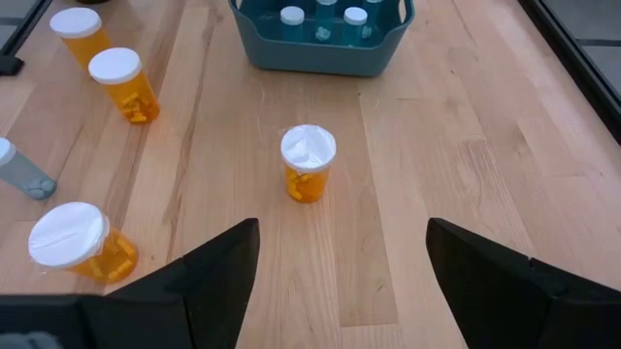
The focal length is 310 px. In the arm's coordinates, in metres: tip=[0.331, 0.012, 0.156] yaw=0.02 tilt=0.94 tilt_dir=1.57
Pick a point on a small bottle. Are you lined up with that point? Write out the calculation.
Small bottle: pixel (20, 173)
Spot straight below the gripper: (317, 313)
Error right in the picture ≈ -0.249 m
Error up in the picture ≈ 0.098 m
Picture right, in the arm's axes = (cos(yaw), sin(yaw)) = (cos(0.02), sin(0.02)) = (1.000, 0.020)
Picture up, in the arm's axes = (-sin(yaw), cos(yaw)) = (-0.020, 1.000)
Move = error right · picture right + error up · picture up = -0.249 · (1.000, 0.020) + 0.098 · (-0.020, 1.000) = (-0.251, 0.093) m
Goal = tip + move = (0.331, 0.012) + (-0.251, 0.093) = (0.080, 0.105) m
Length of the move = √((-0.251)² + 0.093²) = 0.268 m
Lined up (within 0.02 m)? 0.268 ≥ 0.02, so no
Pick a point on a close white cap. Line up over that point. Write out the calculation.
Close white cap: pixel (70, 232)
Spot straight below the gripper: (317, 313)
Error right in the picture ≈ -0.166 m
Error up in the picture ≈ 0.036 m
Picture right, in the arm's axes = (cos(yaw), sin(yaw)) = (cos(0.02), sin(0.02)) = (1.000, 0.020)
Picture up, in the arm's axes = (-sin(yaw), cos(yaw)) = (-0.020, 1.000)
Move = error right · picture right + error up · picture up = -0.166 · (1.000, 0.020) + 0.036 · (-0.020, 1.000) = (-0.167, 0.033) m
Goal = tip + move = (0.331, 0.012) + (-0.167, 0.033) = (0.164, 0.045) m
Length of the move = √((-0.167)² + 0.033²) = 0.170 m
Already lined up (within 0.02 m)? 0.170 ≥ 0.02, so no
